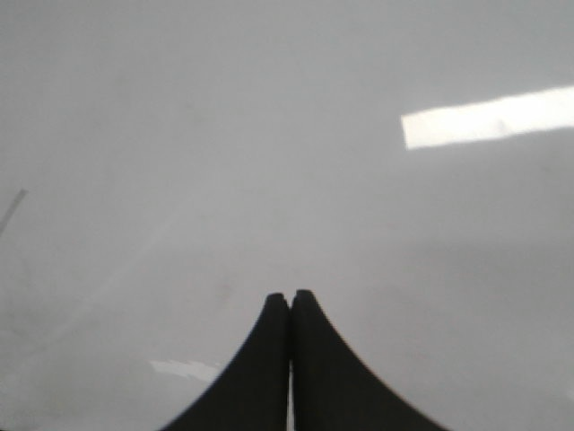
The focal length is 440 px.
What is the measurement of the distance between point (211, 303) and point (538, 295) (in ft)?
0.518

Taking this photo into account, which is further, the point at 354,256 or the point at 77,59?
the point at 77,59

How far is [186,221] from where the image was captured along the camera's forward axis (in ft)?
0.867

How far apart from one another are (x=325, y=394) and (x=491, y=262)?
13.6 cm

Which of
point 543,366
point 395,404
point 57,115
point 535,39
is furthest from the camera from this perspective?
point 57,115

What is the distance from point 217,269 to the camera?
245 mm

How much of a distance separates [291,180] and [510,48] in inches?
4.74

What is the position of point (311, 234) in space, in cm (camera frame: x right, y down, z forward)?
(1.1, 1.5, 22.3)

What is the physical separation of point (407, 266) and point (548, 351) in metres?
0.060

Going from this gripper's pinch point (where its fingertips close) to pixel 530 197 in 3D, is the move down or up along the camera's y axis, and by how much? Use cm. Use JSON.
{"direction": "up", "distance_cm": 3.5}

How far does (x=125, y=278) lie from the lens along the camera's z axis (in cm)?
27.7

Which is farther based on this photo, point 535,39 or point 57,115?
point 57,115

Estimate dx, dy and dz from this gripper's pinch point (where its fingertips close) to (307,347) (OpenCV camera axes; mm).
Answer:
(3, -4, -32)

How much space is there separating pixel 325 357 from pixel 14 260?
0.323 meters

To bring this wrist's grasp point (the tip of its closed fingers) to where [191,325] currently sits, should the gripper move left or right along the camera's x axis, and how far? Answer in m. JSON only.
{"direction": "left", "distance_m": 0.056}

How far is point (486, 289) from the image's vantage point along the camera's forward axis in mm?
180

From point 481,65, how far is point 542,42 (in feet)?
0.086

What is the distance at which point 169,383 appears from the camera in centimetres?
24.3

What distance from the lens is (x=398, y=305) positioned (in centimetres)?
19.4

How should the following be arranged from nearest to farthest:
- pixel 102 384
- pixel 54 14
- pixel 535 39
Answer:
pixel 535 39 < pixel 102 384 < pixel 54 14

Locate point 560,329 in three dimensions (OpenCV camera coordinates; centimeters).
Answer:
(10.0, 4.6, 16.5)

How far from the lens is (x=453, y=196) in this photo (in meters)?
0.196

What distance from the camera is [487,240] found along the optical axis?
18.5cm

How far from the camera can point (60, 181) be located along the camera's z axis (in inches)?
12.87

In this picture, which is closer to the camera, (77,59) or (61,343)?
(61,343)

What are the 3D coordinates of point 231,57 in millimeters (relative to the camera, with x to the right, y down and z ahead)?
(-38, -96, 284)

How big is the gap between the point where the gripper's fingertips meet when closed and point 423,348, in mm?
91
